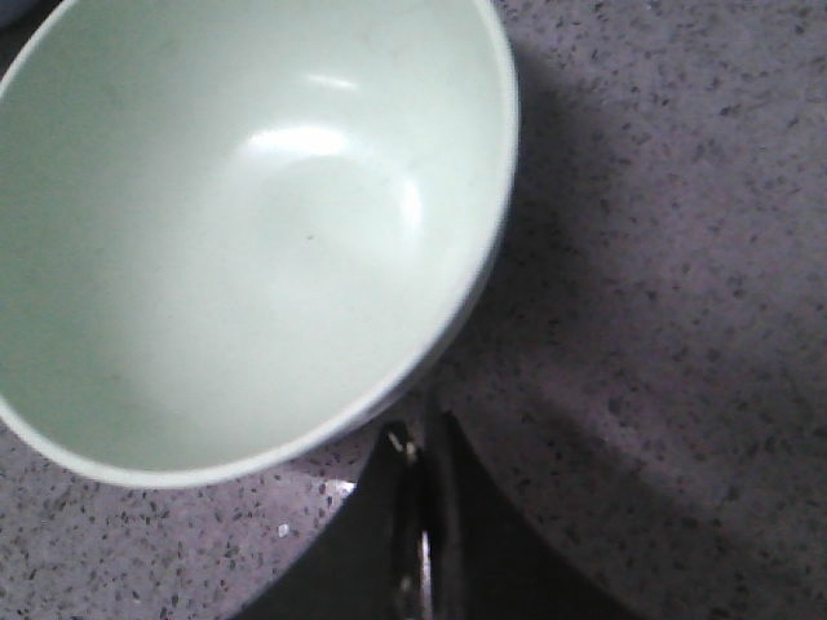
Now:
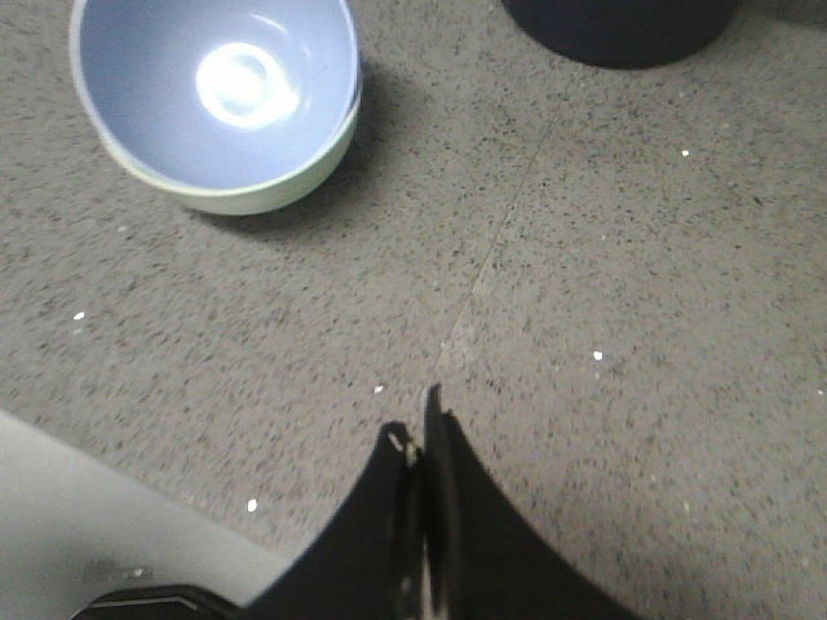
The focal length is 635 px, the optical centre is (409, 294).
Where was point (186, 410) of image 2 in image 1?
out of view
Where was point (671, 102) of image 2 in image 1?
out of view
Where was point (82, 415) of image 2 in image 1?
out of view
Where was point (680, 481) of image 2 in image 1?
out of view
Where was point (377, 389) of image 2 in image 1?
out of view
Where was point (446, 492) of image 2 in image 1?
on the gripper
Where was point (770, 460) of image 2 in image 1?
out of view
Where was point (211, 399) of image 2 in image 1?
out of view
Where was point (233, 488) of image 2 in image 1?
out of view
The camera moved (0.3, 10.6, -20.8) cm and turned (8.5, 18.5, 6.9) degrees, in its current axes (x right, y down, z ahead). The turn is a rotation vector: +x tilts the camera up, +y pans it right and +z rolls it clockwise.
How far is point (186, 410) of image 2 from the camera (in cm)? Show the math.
Match in image 1: out of view, so can't triangulate
Depth ≈ 31.4 cm
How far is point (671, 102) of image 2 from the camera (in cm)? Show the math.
Match in image 1: out of view, so can't triangulate
Depth ≈ 38.5 cm
